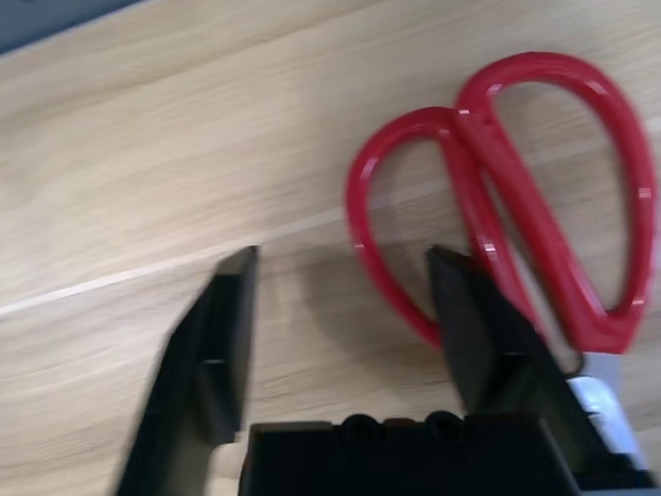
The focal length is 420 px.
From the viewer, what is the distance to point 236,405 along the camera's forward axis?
3.57 inches

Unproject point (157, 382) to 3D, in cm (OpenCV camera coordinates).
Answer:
(-3.2, 2.5, 7.7)

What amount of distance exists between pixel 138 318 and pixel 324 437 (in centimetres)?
11.6

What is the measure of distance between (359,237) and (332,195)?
1.8 centimetres

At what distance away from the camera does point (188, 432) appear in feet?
0.241

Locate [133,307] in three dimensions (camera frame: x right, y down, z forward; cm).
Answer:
(-7.3, 2.2, 15.5)

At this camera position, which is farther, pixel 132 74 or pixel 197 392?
pixel 132 74

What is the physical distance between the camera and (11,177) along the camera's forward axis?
16.6 cm

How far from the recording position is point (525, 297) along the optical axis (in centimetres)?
12.4

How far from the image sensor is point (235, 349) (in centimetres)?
8.9

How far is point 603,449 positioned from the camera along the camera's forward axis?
0.219ft

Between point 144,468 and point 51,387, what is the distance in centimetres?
12.8

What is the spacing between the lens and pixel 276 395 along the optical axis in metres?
0.145

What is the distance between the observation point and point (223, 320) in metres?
0.092

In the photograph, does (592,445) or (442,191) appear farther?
(442,191)

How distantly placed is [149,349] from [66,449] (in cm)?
5.3

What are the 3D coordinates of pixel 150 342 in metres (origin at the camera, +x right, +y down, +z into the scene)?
(-0.066, 0.035, 0.153)

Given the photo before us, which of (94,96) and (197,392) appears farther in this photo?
(94,96)

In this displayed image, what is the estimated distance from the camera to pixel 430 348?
0.443 ft

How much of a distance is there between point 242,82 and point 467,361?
0.117 metres

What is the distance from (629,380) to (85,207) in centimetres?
19.5
